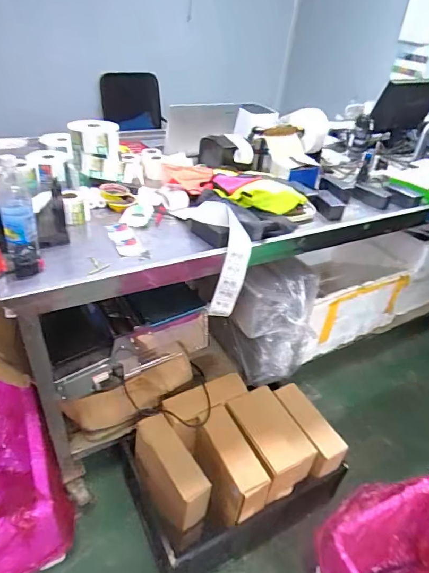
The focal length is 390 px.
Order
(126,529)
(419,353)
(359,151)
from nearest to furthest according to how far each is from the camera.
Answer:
(126,529), (359,151), (419,353)

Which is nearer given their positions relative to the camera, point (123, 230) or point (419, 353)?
point (123, 230)

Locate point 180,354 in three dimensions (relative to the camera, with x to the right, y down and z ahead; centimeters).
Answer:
(-10.3, 20.7, 119.2)

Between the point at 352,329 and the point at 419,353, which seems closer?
the point at 352,329

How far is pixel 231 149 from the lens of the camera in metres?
1.385

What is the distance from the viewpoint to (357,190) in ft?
4.637

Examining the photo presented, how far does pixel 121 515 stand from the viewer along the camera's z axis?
1213 mm

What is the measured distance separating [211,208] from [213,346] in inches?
24.80

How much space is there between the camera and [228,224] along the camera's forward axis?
1.026 metres

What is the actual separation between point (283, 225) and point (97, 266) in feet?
1.712

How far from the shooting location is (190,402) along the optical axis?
3.803ft

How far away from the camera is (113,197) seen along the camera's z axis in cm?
116.6

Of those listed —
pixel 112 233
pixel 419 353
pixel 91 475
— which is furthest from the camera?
pixel 419 353

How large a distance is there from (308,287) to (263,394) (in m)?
0.371

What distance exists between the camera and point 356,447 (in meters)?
1.557

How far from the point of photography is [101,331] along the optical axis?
114.4 centimetres

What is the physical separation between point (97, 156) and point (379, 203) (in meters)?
0.966

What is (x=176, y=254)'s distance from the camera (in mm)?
979

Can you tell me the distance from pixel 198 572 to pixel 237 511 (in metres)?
0.252

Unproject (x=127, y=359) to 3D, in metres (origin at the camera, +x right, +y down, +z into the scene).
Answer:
(-0.235, 0.197, 1.060)

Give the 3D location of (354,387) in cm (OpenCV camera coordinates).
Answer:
(63.1, 45.4, 175.9)

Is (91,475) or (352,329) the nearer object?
(91,475)

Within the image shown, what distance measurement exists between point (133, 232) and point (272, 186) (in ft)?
1.411
